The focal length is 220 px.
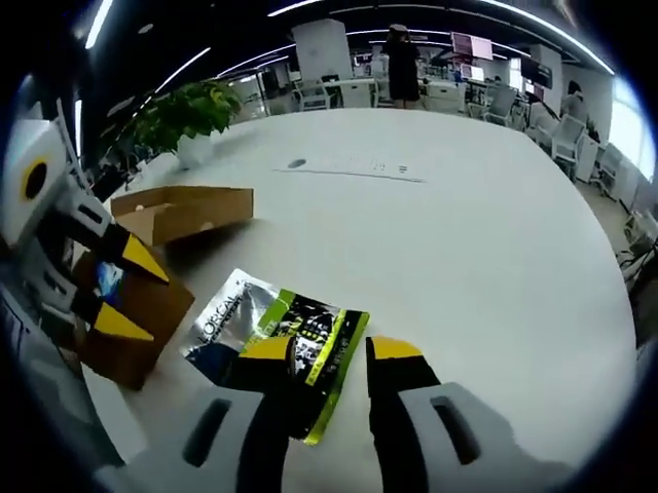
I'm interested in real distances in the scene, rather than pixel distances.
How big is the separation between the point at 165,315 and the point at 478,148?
65.9 centimetres

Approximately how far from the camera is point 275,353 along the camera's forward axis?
0.276 ft

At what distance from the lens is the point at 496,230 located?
217 mm

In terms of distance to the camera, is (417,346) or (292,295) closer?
(417,346)

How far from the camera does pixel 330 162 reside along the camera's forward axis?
1.326 ft

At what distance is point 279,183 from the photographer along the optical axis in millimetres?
376

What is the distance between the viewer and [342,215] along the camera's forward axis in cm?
28.1

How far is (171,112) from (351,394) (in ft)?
2.487

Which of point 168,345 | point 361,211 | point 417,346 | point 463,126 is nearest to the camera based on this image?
point 417,346

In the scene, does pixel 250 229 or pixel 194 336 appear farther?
pixel 250 229

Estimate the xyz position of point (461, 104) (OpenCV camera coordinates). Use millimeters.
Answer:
(1645, -1740, 1925)

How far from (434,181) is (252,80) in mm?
6130

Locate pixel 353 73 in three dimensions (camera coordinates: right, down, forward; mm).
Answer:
(555, -4015, 3950)

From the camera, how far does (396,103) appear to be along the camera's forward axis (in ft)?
6.802

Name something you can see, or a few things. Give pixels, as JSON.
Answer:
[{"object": "cardboard shoe box", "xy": [154, 257]}]

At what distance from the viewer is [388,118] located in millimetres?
617

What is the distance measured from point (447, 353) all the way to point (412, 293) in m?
0.066

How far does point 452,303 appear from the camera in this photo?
169 mm
